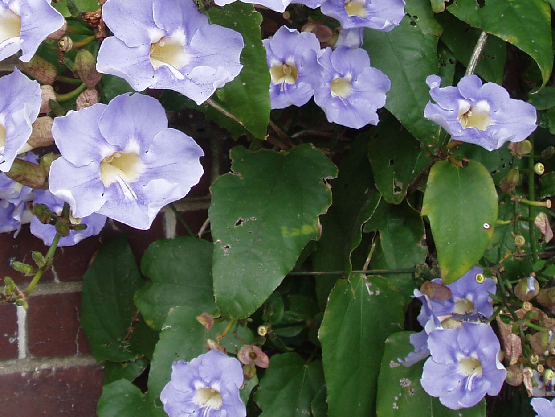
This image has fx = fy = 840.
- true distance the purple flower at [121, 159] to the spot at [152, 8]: 100mm
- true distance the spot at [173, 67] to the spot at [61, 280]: 412mm
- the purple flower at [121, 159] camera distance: 549mm
